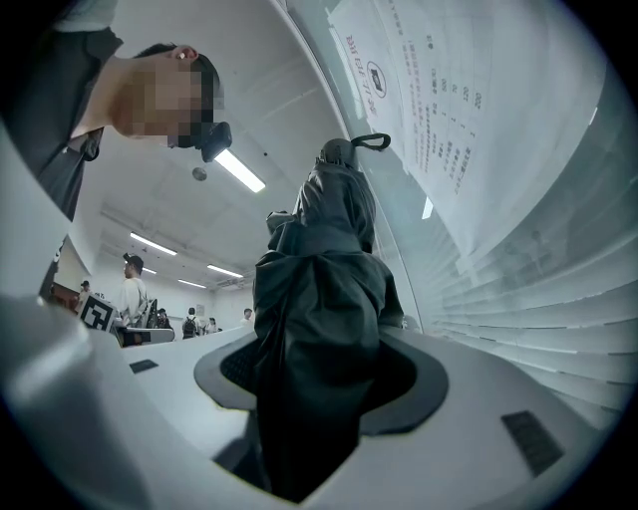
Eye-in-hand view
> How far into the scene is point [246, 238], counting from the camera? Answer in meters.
Estimated at 4.131 meters.
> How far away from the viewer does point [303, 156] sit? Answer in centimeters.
Around 220.5 centimeters.
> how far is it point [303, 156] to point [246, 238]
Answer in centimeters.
Estimated: 291.9 centimeters.
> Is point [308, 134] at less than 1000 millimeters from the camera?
No.
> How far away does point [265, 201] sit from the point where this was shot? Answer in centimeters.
304.2 centimeters.
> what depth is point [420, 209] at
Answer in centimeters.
About 30.3 centimeters.
